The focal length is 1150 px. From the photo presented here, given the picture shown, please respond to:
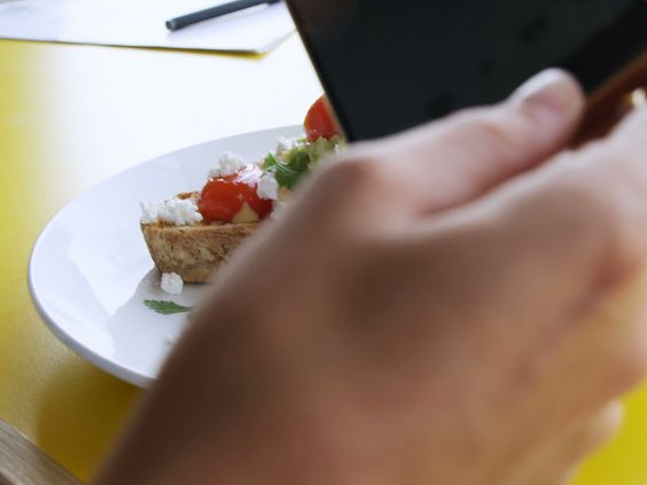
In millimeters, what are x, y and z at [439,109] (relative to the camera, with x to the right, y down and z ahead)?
(50, -57, 490)

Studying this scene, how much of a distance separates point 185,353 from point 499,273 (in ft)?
0.28

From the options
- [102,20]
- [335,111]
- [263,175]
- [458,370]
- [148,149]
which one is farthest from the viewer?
[102,20]

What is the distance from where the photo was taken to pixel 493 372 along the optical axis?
0.99ft

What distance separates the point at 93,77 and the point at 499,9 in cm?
91

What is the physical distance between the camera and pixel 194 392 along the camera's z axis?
0.31m

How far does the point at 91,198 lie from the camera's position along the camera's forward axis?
0.96 meters

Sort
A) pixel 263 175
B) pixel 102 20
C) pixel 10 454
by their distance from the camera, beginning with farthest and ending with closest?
pixel 102 20 > pixel 263 175 > pixel 10 454

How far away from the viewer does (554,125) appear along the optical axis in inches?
14.4

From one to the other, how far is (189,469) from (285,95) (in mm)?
967

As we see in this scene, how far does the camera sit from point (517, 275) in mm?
303

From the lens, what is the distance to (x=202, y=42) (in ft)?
4.61

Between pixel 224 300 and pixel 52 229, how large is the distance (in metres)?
0.61

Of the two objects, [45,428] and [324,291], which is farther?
[45,428]

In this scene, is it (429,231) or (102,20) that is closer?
(429,231)

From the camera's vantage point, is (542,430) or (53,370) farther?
(53,370)

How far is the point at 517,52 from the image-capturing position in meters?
0.48

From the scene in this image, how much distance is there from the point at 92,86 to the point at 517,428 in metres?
1.06

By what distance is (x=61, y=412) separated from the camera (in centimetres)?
73

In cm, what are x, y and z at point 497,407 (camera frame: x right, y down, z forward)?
(5, 4, 31)

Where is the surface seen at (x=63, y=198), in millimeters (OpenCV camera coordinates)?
(-229, -38, 1051)

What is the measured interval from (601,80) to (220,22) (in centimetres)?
110

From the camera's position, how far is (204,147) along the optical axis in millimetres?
1032
